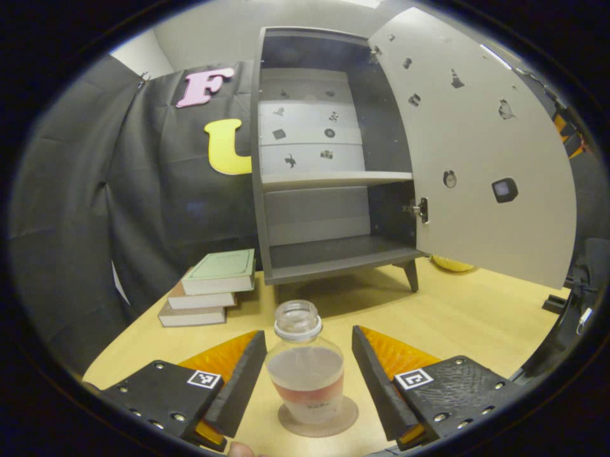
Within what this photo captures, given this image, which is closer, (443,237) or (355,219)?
(443,237)

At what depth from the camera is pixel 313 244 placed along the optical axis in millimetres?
649

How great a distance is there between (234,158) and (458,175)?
0.794 meters

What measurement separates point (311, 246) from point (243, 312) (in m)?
0.299

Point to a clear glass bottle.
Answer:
(307,374)

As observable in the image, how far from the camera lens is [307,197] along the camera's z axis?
26.17 inches

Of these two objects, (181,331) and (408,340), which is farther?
(181,331)

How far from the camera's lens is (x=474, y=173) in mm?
257

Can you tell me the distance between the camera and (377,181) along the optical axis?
47.7 cm

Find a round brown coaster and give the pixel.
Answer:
(347, 414)

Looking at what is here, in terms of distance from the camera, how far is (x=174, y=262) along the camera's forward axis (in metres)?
0.757

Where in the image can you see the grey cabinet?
[336,253]

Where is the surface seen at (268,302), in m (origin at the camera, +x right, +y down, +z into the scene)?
(-0.107, 0.245, 0.549)

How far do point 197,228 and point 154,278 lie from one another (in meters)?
0.370

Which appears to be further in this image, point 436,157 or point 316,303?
point 316,303

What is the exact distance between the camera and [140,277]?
69.9 centimetres

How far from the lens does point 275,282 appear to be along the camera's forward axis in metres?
0.384

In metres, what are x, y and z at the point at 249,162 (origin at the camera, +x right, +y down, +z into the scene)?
(-0.234, -0.317, 0.789)

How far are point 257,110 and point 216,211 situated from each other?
1.800ft

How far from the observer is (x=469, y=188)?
0.278 metres
